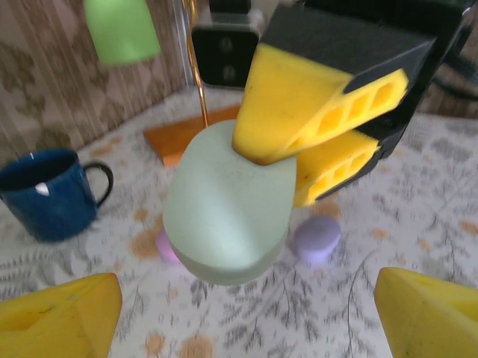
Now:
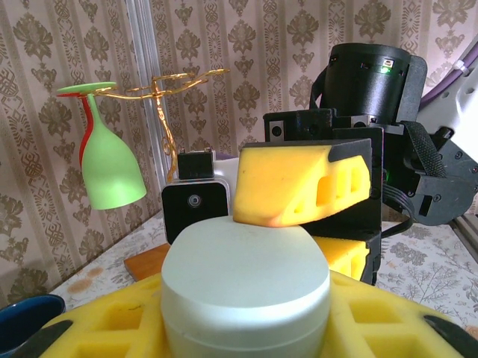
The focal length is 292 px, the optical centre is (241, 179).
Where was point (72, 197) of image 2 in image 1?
[86, 58]
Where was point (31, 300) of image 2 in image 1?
[47, 151]
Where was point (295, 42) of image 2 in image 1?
out of view
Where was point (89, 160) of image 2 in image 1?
[90, 0]
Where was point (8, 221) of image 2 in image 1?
[20, 76]
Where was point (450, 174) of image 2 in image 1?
out of view
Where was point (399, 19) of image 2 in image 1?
out of view
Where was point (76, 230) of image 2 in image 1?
[94, 97]
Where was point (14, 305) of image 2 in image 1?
[31, 155]
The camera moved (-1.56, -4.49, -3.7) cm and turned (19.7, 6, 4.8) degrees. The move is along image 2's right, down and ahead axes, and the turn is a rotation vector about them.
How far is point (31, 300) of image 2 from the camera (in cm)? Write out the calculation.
Match in image 1: (47, 151)
Lens distortion: small
With the camera's turn undone = (47, 151) rotated by (-19.7, -6, -4.8) degrees = (-7, 275)
Disparity in x = -7 - 31 = -38 px
Pixels from centre = -7 - 241 = -248 px
Depth = (focal length * move right - pixels from centre * move ahead) / disparity = (292 * (-1.56) - (-248) * (-3.7)) / (-38) = (-455.52 - 917.6) / (-38) = -1373.12 / (-38) = 36.1 cm
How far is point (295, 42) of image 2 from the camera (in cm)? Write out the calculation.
Match in image 1: out of view, so can't triangulate
Depth by eye ~ 65.0 cm
